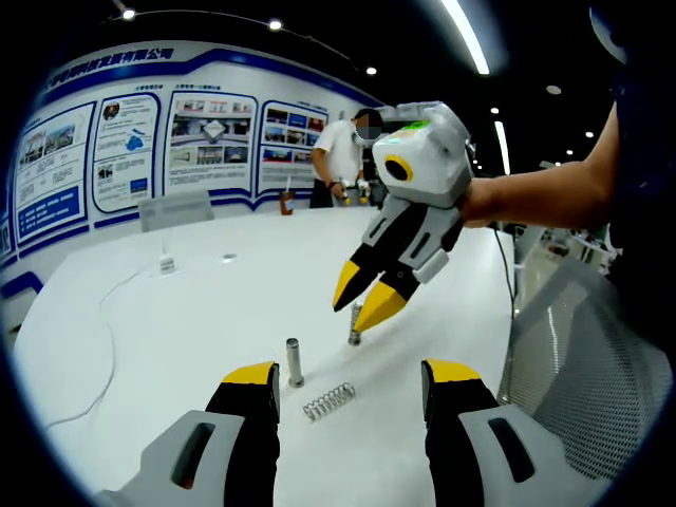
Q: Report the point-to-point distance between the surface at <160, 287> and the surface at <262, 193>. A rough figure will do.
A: 223 cm.
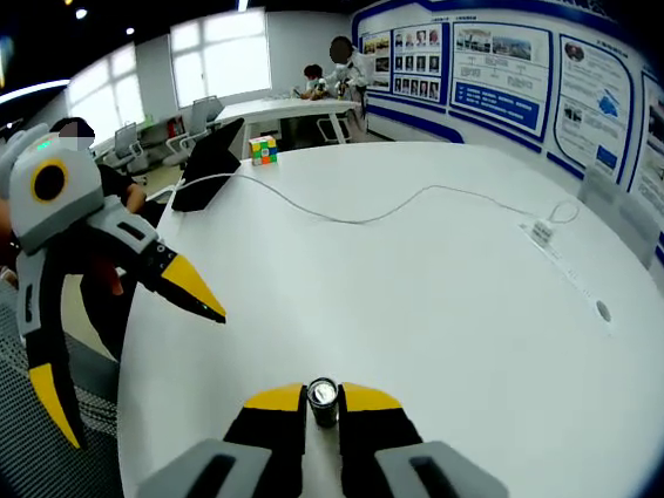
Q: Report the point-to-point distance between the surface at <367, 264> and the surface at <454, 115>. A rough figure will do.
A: 277 cm.
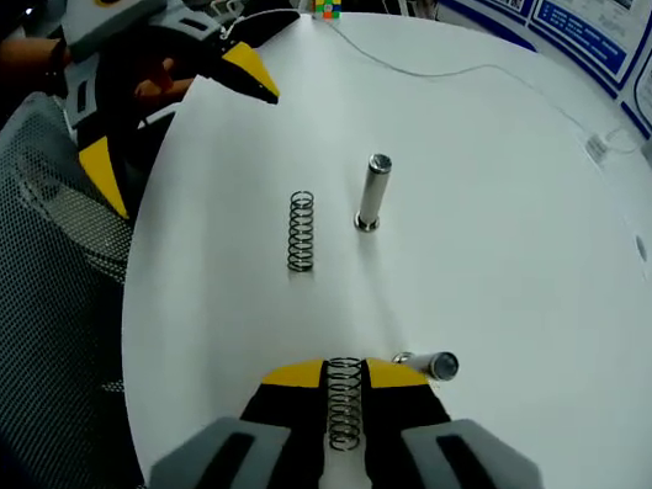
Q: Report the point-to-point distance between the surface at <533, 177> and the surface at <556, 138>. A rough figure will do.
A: 14 cm.
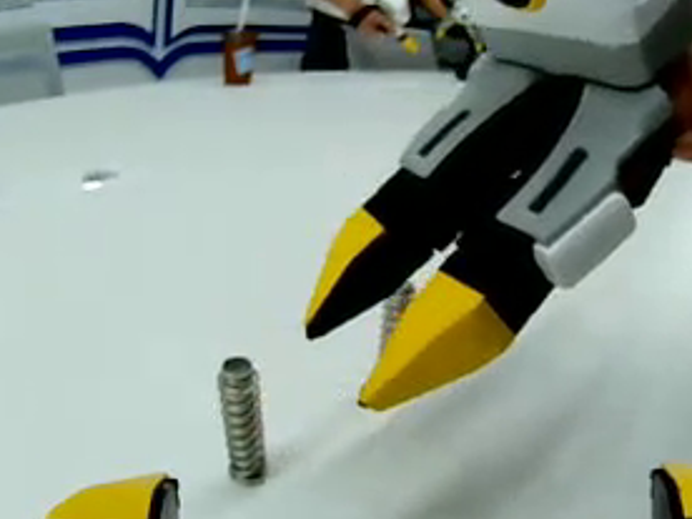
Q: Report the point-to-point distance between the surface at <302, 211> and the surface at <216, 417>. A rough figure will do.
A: 26 cm.
